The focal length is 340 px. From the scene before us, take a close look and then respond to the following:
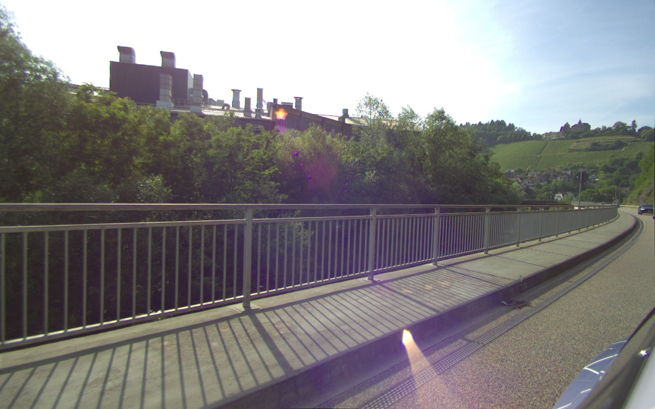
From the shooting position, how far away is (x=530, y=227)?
10683 millimetres

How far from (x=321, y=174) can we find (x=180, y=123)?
1119 cm

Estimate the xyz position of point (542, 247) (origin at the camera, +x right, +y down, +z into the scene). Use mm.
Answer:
(6351, 1295, 9789)

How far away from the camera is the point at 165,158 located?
2369 cm

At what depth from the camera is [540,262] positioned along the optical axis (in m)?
7.36

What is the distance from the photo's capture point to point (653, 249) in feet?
37.5

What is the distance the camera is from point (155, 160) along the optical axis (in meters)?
20.4

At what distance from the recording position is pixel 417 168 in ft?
142

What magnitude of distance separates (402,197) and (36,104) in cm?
3030

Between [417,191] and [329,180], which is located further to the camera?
[417,191]

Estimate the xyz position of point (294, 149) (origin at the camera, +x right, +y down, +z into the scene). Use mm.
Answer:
(-2550, -4359, 29738)

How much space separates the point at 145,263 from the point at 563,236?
55.5 feet

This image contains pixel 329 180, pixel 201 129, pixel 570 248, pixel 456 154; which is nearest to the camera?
pixel 570 248

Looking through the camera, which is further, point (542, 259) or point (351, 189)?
point (351, 189)

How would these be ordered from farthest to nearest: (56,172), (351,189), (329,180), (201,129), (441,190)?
(441,190) > (351,189) > (329,180) > (201,129) > (56,172)

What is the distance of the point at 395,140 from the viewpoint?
40.8 metres

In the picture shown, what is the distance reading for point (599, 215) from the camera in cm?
1995

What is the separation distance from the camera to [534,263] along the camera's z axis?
7.26 m

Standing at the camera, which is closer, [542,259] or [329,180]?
[542,259]

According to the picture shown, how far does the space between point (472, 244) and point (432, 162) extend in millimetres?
36062

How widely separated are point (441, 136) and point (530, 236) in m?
32.6

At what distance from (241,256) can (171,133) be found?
10.6m

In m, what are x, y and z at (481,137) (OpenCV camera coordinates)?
(22.04, -8.50, 47.20)
